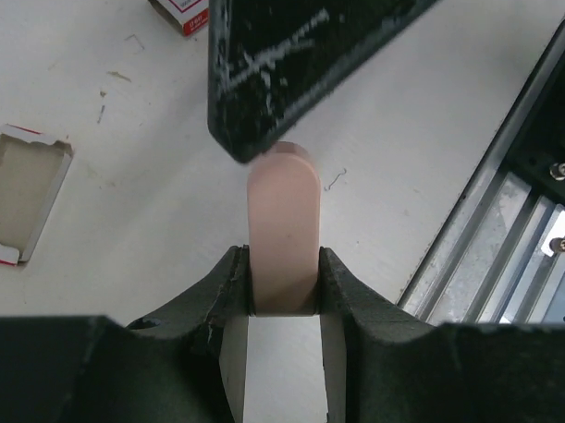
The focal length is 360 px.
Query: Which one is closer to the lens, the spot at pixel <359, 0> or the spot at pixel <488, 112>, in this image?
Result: the spot at pixel <359, 0>
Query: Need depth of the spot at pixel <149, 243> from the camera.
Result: ~0.218 m
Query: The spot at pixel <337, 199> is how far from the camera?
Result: ~0.240 m
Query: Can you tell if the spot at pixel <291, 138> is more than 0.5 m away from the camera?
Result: nope
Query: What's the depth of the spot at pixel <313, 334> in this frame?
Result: ~0.219 m
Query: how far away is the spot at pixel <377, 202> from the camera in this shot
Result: ~0.243 m
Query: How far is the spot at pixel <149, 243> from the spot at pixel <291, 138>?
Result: ~0.113 m
